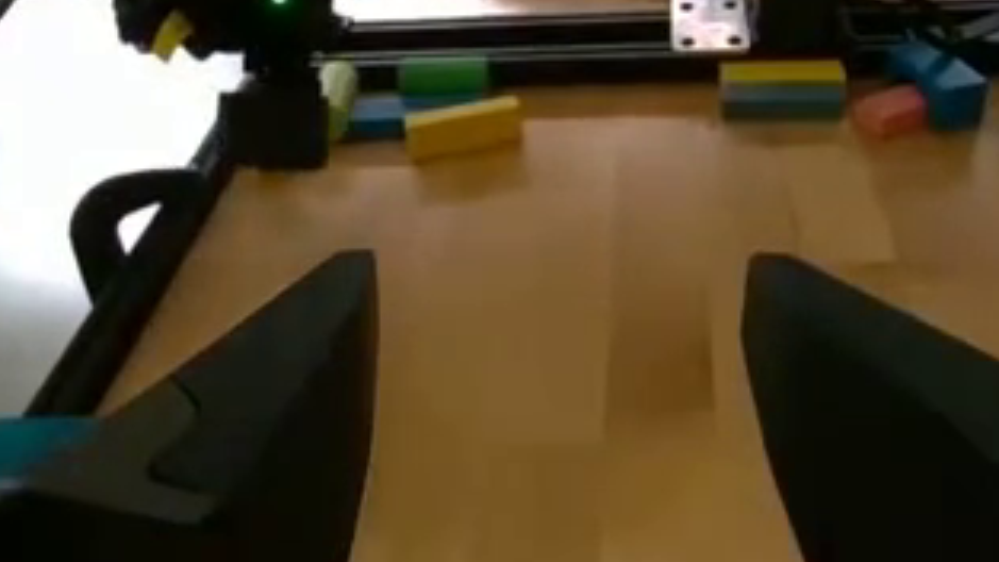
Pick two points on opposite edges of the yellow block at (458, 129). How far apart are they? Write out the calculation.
Physical span ≈ 7.1 cm
Endpoints: (407, 139), (520, 118)
Apparent span = √((520 − 407)² + (139 − 118)²) = 115 px
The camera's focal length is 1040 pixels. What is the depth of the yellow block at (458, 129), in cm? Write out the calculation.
Distance = focal length × physical span / apparent span = 1040 × 7.1 / 115 = 64.2 cm
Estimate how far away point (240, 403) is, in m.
0.071
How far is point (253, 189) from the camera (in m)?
0.640
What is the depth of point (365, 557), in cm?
40.6
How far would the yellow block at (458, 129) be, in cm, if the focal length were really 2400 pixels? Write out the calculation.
Distance = focal length × physical span / apparent span = 2400 × 7.1 / 115 = 148.2 cm
